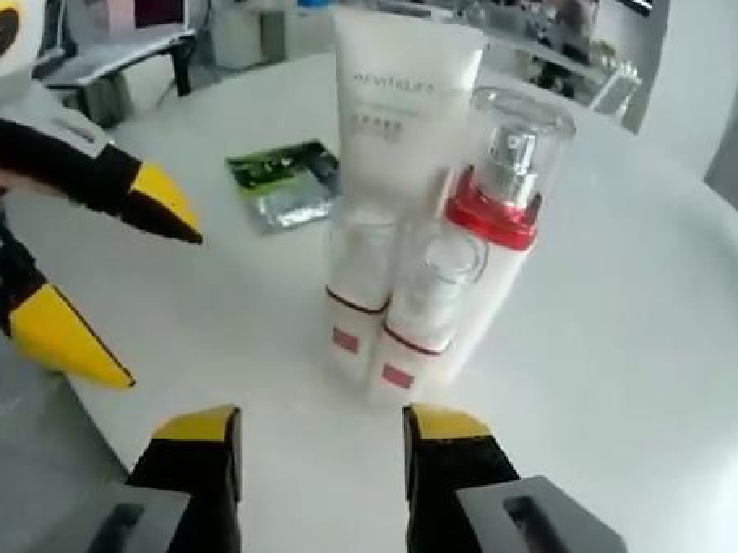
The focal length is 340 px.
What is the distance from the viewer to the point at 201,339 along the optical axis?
21.3cm

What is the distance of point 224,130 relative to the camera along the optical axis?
0.434m

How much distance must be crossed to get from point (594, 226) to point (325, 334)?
1.139ft

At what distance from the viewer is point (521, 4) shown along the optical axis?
3.051m

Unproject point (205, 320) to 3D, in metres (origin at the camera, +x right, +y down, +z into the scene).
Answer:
(-0.115, 0.032, 0.224)

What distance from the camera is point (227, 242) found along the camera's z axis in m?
0.279

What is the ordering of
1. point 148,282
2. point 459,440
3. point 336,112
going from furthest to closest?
point 336,112 → point 148,282 → point 459,440

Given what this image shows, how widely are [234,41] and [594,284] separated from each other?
3830 mm

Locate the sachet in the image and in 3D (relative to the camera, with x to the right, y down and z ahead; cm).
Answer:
(284, 180), at (-8.7, -10.0, 34.4)

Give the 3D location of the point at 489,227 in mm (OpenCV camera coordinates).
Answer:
(45, -17, 122)

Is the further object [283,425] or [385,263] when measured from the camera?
[283,425]

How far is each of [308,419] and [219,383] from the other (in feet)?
0.200

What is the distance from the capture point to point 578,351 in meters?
0.234

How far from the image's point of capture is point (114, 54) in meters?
0.393

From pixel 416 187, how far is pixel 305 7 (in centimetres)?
316.1

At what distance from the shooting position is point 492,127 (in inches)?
4.28

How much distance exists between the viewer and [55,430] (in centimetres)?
14.3
